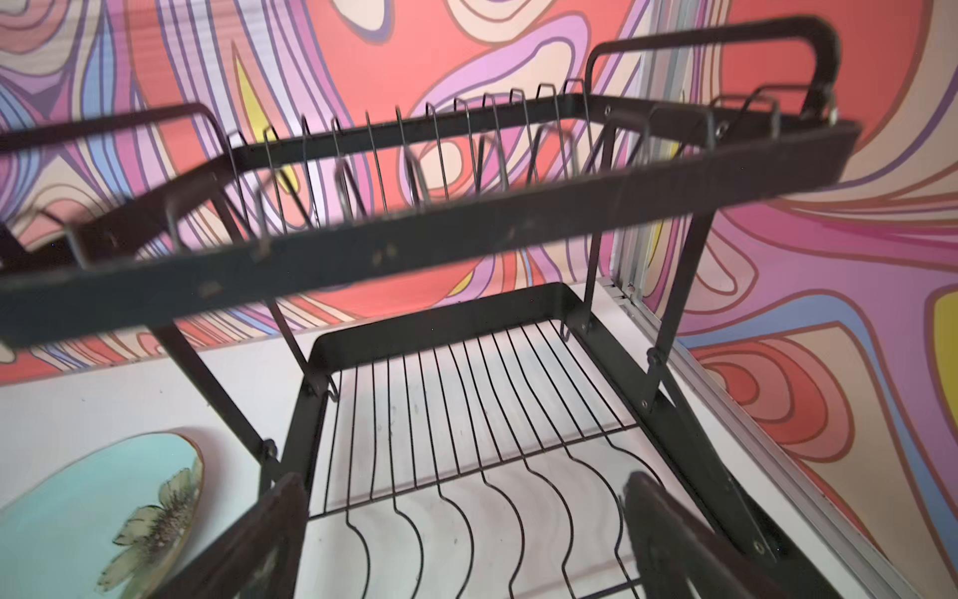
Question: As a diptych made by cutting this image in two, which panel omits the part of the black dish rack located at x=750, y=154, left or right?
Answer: left

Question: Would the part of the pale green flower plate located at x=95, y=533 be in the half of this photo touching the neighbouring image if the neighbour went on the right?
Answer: no

